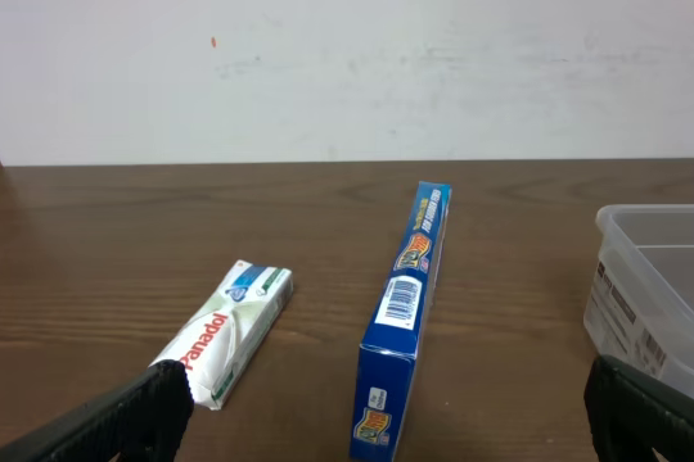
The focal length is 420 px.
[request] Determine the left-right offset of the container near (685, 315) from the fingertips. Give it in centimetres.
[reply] right 15.3 cm
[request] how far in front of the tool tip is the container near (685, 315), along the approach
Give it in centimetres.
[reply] 9.6 cm
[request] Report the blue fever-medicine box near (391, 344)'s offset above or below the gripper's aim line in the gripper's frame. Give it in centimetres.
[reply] down 5.5 cm
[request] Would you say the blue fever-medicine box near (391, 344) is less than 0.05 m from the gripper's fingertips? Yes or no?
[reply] no
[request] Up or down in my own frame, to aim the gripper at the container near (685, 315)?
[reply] down
